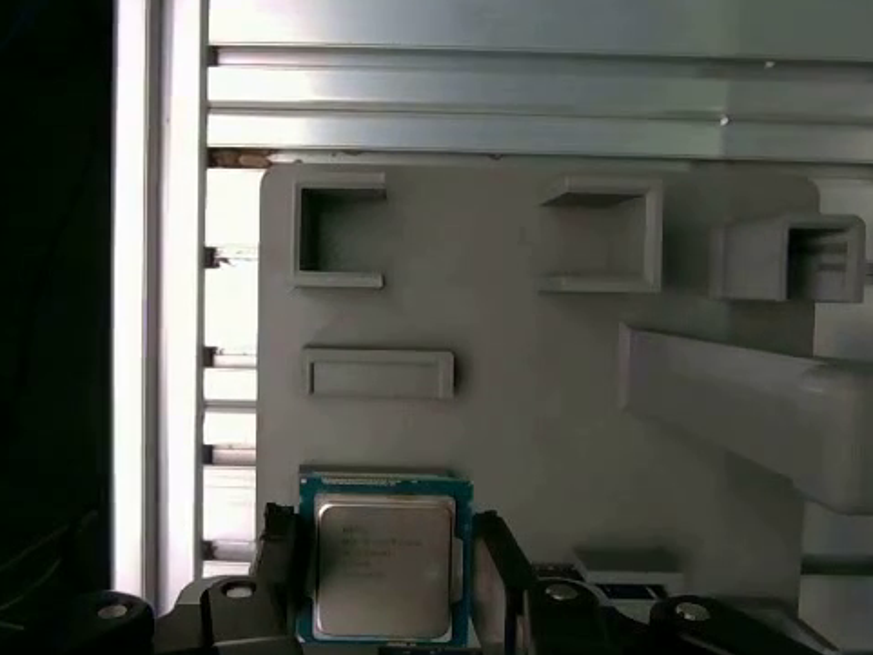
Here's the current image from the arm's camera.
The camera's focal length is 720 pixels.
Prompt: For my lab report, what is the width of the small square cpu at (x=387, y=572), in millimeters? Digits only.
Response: 32

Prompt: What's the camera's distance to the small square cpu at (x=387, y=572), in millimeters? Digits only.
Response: 154

